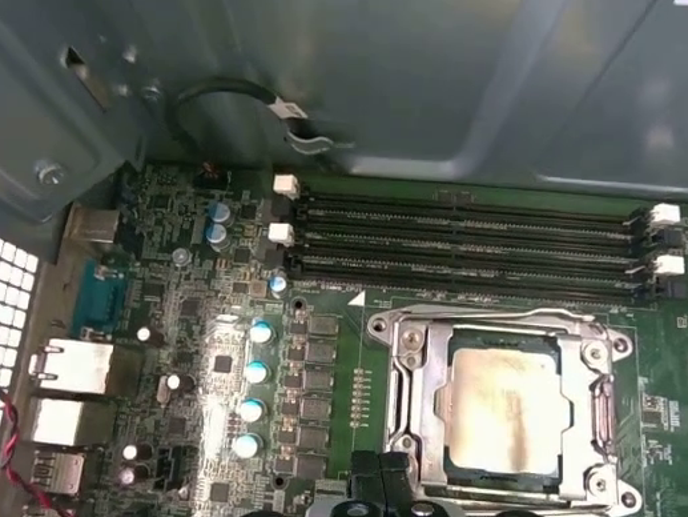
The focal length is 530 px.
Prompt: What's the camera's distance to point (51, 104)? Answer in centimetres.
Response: Roughly 13.8 cm.

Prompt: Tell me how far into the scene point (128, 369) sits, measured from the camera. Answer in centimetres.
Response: Roughly 19.2 cm.

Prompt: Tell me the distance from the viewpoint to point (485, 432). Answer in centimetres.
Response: Roughly 18.7 cm.

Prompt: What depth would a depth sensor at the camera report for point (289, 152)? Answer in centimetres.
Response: Roughly 21.3 cm.

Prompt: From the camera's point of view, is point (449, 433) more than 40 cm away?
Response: Nope.

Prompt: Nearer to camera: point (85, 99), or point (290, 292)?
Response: Point (85, 99).

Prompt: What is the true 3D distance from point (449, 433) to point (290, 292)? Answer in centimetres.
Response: Roughly 8.0 cm.

